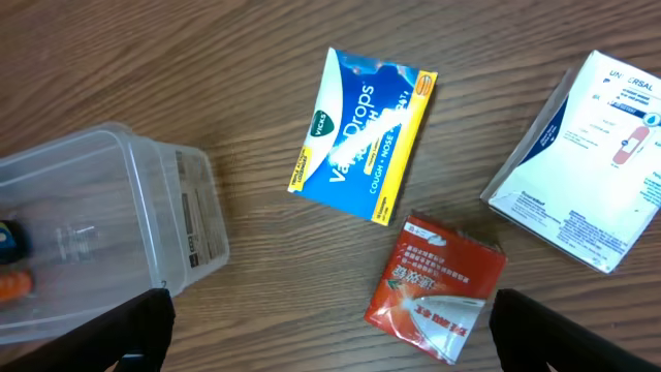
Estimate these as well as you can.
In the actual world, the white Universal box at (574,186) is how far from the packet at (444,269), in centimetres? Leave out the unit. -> 9.4
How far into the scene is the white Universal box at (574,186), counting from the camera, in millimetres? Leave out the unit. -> 201
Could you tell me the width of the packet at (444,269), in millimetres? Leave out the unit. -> 67
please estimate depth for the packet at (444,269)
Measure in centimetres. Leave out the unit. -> 23.0
